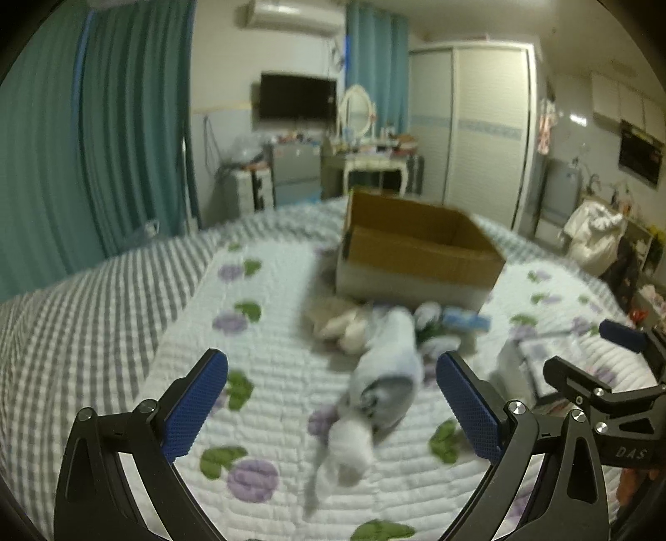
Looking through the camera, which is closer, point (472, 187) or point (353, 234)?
point (353, 234)

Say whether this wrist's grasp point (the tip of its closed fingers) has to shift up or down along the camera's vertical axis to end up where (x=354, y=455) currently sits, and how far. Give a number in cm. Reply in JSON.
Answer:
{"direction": "down", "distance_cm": 10.0}

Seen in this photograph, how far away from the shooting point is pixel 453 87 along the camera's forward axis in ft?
5.813

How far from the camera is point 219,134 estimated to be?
5.310ft

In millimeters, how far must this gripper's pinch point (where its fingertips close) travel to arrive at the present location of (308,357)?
152

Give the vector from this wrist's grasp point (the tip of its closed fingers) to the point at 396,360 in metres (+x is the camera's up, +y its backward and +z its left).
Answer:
(-0.030, -0.066, -0.054)

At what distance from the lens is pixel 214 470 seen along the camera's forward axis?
162mm

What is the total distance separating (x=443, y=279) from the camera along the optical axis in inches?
11.37

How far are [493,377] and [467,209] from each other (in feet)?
8.059

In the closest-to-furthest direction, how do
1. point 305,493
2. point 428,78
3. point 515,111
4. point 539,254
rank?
1. point 305,493
2. point 539,254
3. point 515,111
4. point 428,78

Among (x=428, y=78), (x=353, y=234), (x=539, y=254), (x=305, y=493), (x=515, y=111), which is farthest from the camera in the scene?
(x=428, y=78)

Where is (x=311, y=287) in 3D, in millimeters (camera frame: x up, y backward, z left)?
(-11, -361, 26)

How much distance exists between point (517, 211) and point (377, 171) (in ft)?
4.691

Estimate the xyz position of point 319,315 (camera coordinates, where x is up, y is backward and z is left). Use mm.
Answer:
(-41, -302, 12)

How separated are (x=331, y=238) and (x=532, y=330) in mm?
387

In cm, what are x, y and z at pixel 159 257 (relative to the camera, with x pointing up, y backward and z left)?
(4.1, -39.0, 30.8)

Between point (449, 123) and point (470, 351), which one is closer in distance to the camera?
point (470, 351)

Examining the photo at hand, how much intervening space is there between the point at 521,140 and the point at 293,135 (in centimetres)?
193.7

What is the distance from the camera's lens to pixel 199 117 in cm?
146.7

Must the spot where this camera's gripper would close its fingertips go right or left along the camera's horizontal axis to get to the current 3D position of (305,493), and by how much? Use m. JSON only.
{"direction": "left", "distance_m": 0.021}

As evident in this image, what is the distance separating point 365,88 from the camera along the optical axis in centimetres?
199.9

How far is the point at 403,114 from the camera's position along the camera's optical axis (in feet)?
7.699

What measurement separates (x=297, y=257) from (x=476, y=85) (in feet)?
8.352

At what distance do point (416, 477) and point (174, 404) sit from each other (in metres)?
0.204

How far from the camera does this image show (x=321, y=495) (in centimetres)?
14.7

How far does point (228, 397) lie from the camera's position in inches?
8.78

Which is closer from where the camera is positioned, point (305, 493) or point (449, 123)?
point (305, 493)
